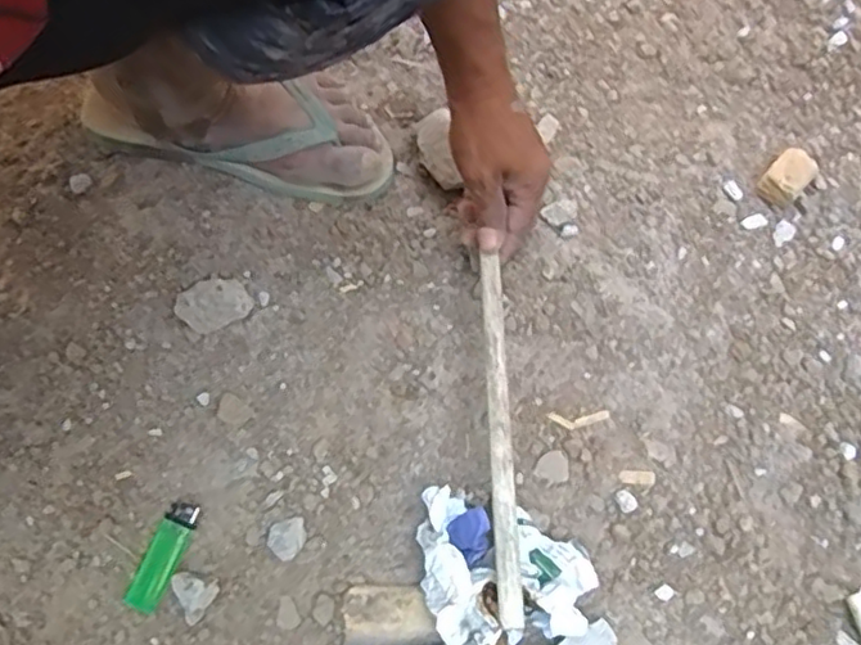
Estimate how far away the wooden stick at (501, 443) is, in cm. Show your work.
Edge pixels: (487, 253), (511, 635)
Actual span ~ 27.4 cm
Span in the image = sqrt((511 - 487)**2 + (635 - 253)**2) = 383 px
Focal length ~ 750 px
Distance = focal length * actual span / span in the image = 750 * 27.4 / 383 = 53.7 cm
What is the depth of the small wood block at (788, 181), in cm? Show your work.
Edge pixels: (809, 154), (766, 200)
Actual span ~ 5.8 cm
Span in the image = sqrt((809 - 766)**2 + (200 - 154)**2) = 63 px
Distance = focal length * actual span / span in the image = 750 * 5.8 / 63 = 69.0 cm
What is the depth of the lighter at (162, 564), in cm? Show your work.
Edge pixels: (190, 502), (136, 611)
Actual span ~ 8.8 cm
Span in the image = sqrt((190 - 136)**2 + (611 - 502)**2) = 122 px
Distance = focal length * actual span / span in the image = 750 * 8.8 / 122 = 54.1 cm
